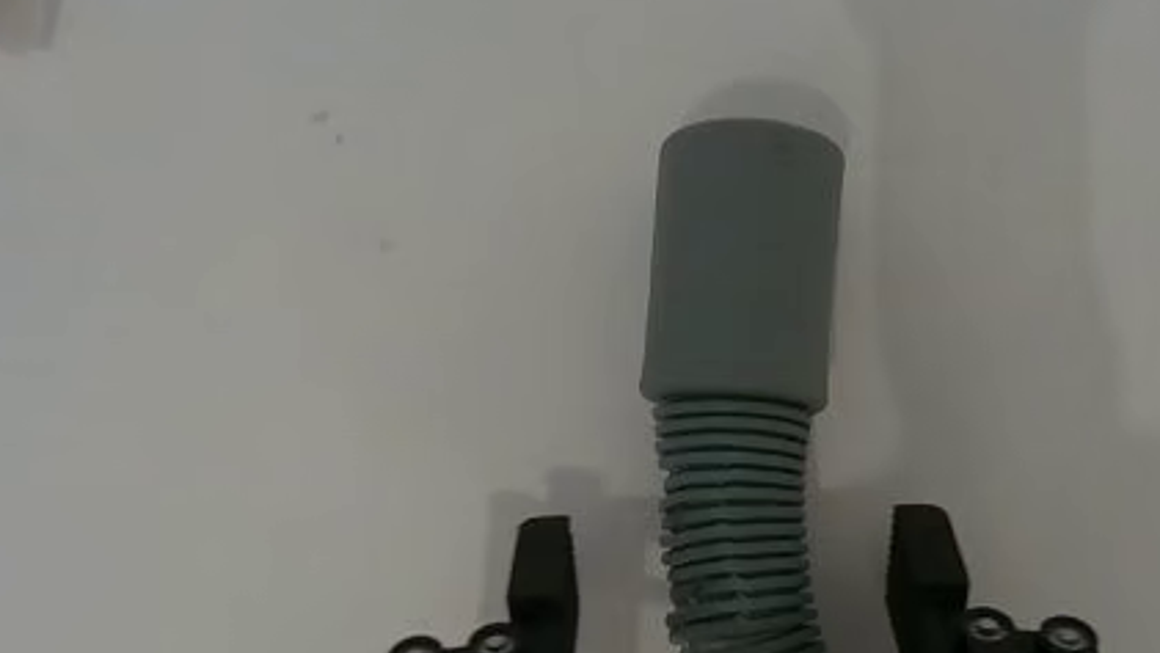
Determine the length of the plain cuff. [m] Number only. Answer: 0.036
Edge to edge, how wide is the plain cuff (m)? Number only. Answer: 0.025
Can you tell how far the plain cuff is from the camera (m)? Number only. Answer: 0.139
